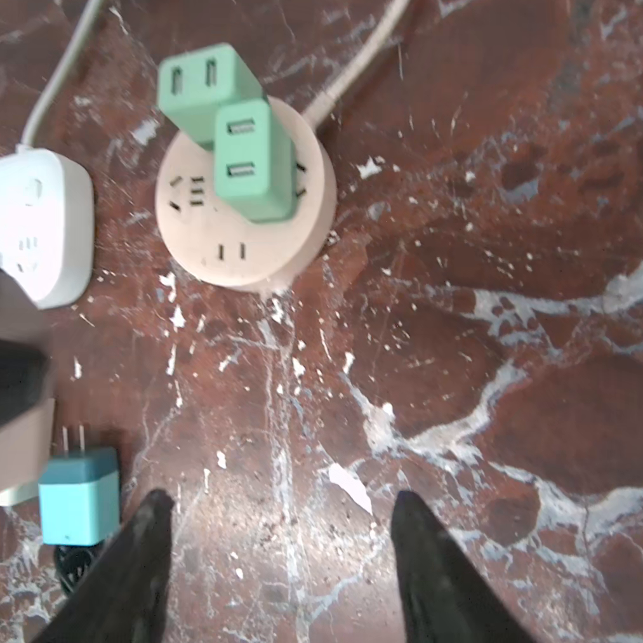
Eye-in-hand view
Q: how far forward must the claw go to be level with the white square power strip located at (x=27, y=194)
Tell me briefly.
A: Roughly 21.5 cm.
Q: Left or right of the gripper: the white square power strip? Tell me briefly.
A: Left, I think.
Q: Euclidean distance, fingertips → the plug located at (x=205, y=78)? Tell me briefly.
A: roughly 16.8 cm
